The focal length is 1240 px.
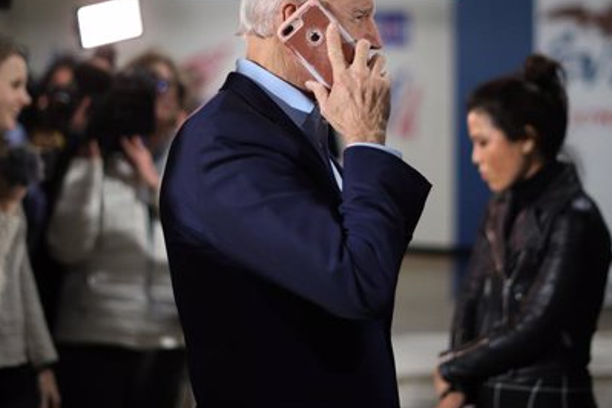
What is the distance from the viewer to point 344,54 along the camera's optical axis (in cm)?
177

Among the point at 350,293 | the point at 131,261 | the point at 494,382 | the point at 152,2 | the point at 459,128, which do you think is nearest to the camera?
the point at 350,293

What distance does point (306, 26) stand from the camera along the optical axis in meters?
1.76

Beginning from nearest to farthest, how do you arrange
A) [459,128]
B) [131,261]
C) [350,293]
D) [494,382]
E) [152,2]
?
[350,293]
[494,382]
[131,261]
[459,128]
[152,2]

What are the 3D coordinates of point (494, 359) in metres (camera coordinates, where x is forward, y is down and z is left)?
(2.91, 0.36, -0.44)

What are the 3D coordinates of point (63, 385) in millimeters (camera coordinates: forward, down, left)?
(3765, 551, 735)

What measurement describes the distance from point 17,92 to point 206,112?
1.86 metres

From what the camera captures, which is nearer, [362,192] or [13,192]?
[362,192]

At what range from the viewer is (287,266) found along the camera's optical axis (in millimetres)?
1634

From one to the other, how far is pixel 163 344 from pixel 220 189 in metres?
2.18

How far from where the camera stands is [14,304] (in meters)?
3.36

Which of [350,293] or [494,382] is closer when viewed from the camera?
[350,293]

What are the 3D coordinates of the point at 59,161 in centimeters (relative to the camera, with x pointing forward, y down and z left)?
(386, -13, 77)

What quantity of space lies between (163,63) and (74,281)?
112 centimetres

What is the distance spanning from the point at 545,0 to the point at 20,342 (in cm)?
453

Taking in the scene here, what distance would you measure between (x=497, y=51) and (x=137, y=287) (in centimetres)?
379

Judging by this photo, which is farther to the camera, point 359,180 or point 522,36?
point 522,36

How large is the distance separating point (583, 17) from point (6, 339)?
459 centimetres

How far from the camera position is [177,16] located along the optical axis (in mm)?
12146

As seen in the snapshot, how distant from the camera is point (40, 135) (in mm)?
4641

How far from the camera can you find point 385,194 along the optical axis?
5.45 ft

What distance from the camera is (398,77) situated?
1232cm

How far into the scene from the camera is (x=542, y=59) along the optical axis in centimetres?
314
